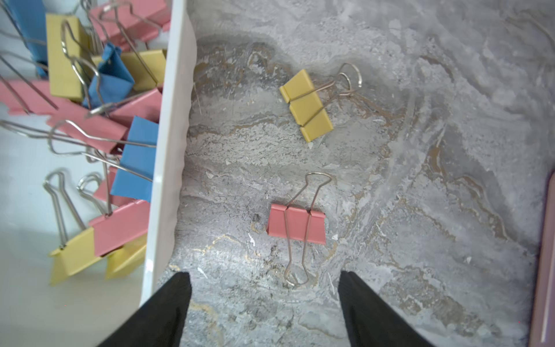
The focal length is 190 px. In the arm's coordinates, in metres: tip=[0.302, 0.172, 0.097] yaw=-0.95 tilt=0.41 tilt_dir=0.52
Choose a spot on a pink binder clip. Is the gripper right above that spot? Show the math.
Pink binder clip: at (293, 223)
Spot straight below the gripper: (263, 223)
Gap right in the picture ≈ 0.027 m
Gap up in the picture ≈ 0.003 m
Picture right, in the arm's axes = (cos(yaw), sin(yaw)) = (cos(-0.95), sin(-0.95)) = (0.582, -0.813)
Picture up, in the arm's axes = (-sin(yaw), cos(yaw)) = (0.813, 0.582)
Move = gap right * picture right + gap up * picture up = 0.027 * (0.582, -0.813) + 0.003 * (0.813, 0.582) = (0.018, -0.020) m
Target = tip + move = (0.302, 0.172) + (0.018, -0.020) = (0.320, 0.152) m
Distance to move = sqrt(0.018^2 + (-0.020)^2) = 0.027 m
Lined up (within 0.02 m)? 0.027 >= 0.02, so no
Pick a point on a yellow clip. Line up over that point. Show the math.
Yellow clip: at (153, 57)
Spot straight below the gripper: (263, 223)
Gap right in the picture ≈ -0.083 m
Gap up in the picture ≈ 0.126 m
Picture right, in the arm's axes = (cos(yaw), sin(yaw)) = (cos(-0.95), sin(-0.95)) = (0.582, -0.813)
Picture up, in the arm's axes = (-sin(yaw), cos(yaw)) = (0.813, 0.582)
Move = gap right * picture right + gap up * picture up = -0.083 * (0.582, -0.813) + 0.126 * (0.813, 0.582) = (0.054, 0.141) m
Target = tip + move = (0.302, 0.172) + (0.054, 0.141) = (0.356, 0.313) m
Distance to move = sqrt(0.054^2 + 0.141^2) = 0.151 m
Lined up to begin with (within 0.02 m)? 0.151 >= 0.02, so no
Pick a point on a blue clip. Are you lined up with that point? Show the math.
Blue clip: at (130, 186)
Spot straight below the gripper: (263, 223)
Gap right in the picture ≈ -0.092 m
Gap up in the picture ≈ 0.039 m
Picture right, in the arm's axes = (cos(yaw), sin(yaw)) = (cos(-0.95), sin(-0.95)) = (0.582, -0.813)
Picture up, in the arm's axes = (-sin(yaw), cos(yaw)) = (0.813, 0.582)
Move = gap right * picture right + gap up * picture up = -0.092 * (0.582, -0.813) + 0.039 * (0.813, 0.582) = (-0.022, 0.097) m
Target = tip + move = (0.302, 0.172) + (-0.022, 0.097) = (0.280, 0.269) m
Distance to move = sqrt((-0.022)^2 + 0.097^2) = 0.099 m
Lined up (within 0.02 m)? 0.099 >= 0.02, so no
